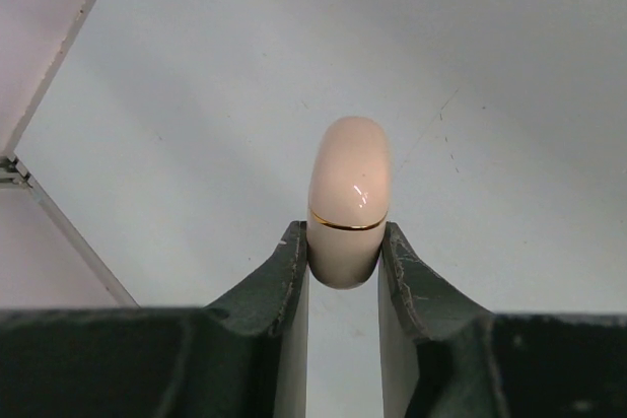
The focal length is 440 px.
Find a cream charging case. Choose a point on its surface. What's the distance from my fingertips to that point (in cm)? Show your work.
Where the fingertips would meet: at (350, 231), depth ≈ 14.9 cm
Cream charging case: at (350, 169), depth ≈ 11.9 cm
Forward = object depth - fingertip depth = 11.9 - 14.9 = -3.0 cm
Right of the fingertips ≈ 0.0 cm
Down from the fingertips ≈ -2.0 cm
Total distance = √(forward² + right² + down²) = √((-3.0)² + 0.0² + (-2.0)²) = 3.6 cm
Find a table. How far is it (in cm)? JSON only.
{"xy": [582, 134], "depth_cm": 33.2}
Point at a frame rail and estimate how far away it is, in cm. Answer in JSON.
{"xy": [64, 220], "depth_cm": 55.5}
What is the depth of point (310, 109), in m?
0.410
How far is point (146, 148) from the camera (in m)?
0.480
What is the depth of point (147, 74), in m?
0.476
